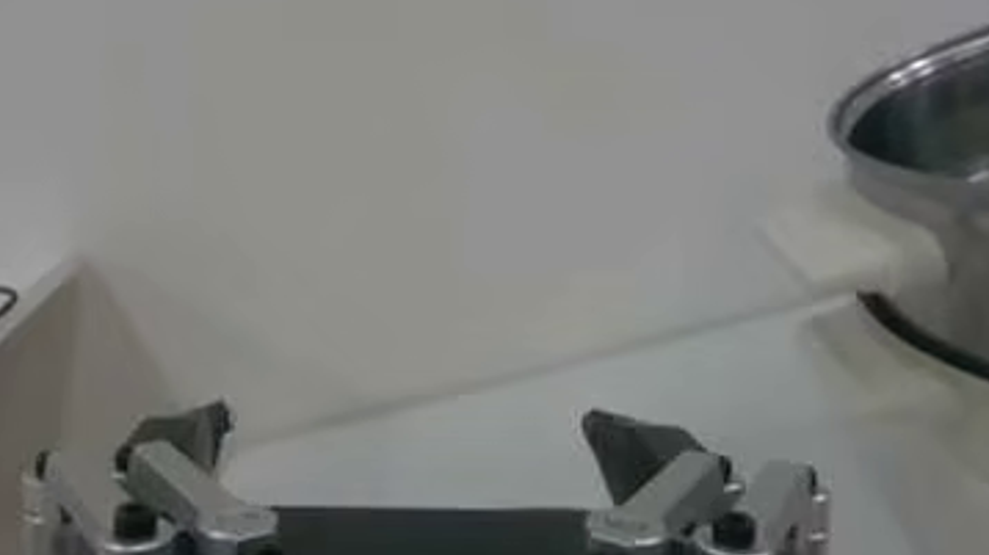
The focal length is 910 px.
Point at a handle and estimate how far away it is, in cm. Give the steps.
Position in the image: (852, 247)
Edge pixels: (766, 238), (935, 238)
Size in the image = 935 − 766 = 169 px
Real size ≈ 6.0 cm
Distance from the camera = focal length × real size ÷ size in the image = 910 × 6.0 ÷ 169 = 32.3 cm
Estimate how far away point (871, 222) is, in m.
0.34
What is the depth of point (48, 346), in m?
0.78
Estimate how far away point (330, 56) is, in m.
0.69
